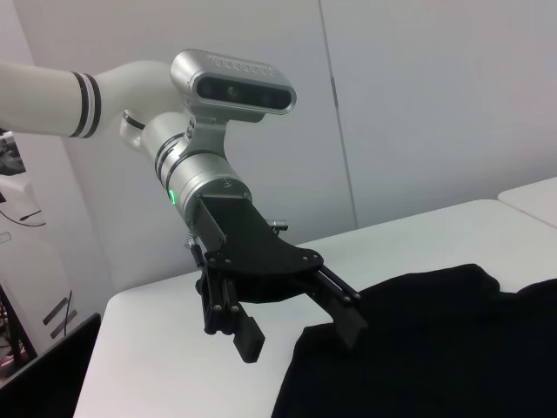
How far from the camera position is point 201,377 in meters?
0.528

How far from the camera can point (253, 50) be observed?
2.582ft

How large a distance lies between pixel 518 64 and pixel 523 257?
363 mm

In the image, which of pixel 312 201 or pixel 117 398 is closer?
pixel 117 398

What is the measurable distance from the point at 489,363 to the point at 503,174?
1.702 feet

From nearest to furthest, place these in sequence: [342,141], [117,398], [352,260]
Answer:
[117,398]
[352,260]
[342,141]

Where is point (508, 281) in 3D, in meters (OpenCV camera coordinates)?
(0.245, 0.077, 0.579)

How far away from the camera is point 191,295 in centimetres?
70.7

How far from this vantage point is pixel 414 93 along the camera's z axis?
32.85 inches

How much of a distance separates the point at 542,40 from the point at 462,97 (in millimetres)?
144

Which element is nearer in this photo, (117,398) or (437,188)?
(117,398)

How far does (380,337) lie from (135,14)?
1.819ft

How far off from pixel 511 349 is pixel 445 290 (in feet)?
0.411

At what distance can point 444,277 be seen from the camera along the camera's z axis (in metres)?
0.609

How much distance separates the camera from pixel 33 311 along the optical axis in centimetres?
200.9

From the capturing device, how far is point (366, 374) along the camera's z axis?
47.9 centimetres

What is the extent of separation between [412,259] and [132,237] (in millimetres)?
451

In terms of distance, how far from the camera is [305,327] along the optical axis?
1.865 ft

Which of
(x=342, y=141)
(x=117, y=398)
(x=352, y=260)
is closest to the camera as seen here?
(x=117, y=398)

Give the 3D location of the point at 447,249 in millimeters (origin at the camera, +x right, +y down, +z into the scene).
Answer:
(211, 50, 682)

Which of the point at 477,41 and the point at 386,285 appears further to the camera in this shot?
the point at 477,41

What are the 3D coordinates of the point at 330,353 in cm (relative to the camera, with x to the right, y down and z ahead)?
(4.5, 13.9, 51.3)

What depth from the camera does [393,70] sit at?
0.819 m
